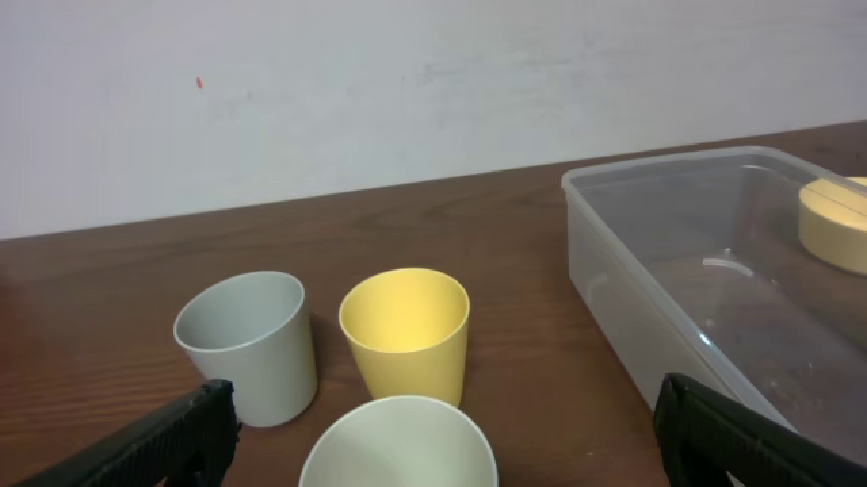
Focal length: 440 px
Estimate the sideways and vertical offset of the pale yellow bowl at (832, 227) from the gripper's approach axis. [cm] To line the gripper up with the pale yellow bowl at (832, 227) in its own frame, it should move 27.5 cm to the right and 5.0 cm down.
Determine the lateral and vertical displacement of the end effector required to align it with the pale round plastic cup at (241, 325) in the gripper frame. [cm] Move 13.5 cm to the left and 11.2 cm down.
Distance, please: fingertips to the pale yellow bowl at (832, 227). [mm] It measures 347 mm.
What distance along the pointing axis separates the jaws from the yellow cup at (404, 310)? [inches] Estimated 7.0 in.
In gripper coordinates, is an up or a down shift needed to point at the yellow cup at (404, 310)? In the gripper's frame, the vertical direction toward the yellow cup at (404, 310) is down.
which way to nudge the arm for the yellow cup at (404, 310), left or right Left, judging by the image.
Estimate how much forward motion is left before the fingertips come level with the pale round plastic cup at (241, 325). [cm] Approx. 17.8 cm.
